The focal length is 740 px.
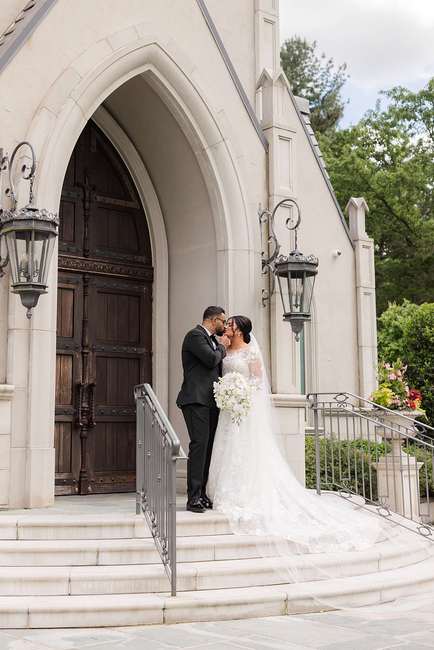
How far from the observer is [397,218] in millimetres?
26449

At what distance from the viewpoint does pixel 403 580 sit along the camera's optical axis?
256 inches

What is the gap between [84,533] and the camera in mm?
6315

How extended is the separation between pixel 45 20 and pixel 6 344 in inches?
145

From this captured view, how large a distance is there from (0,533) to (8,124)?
4.28m

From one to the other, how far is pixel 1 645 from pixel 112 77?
6.44 m

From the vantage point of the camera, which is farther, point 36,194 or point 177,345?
point 177,345

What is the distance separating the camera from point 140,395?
6.95 meters

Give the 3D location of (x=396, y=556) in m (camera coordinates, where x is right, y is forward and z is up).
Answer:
(1.73, 7.15, -2.23)

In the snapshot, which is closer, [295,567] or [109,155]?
[295,567]

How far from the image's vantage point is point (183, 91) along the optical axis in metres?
9.45

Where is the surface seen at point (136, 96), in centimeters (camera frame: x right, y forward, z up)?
(-108, 981, 307)

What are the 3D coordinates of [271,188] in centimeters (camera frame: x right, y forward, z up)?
(75, 1008, 188)

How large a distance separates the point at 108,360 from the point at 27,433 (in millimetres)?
2426

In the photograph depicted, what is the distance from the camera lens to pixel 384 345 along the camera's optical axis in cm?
2052

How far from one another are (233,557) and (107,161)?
6082 millimetres

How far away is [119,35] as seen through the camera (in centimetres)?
878

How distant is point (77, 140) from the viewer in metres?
10.0

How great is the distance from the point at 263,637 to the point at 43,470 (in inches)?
137

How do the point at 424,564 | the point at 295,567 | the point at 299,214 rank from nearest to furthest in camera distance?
the point at 295,567, the point at 424,564, the point at 299,214

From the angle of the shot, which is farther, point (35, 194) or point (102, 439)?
point (102, 439)

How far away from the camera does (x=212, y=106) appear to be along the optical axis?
963 cm

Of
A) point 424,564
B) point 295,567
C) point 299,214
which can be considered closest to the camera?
point 295,567
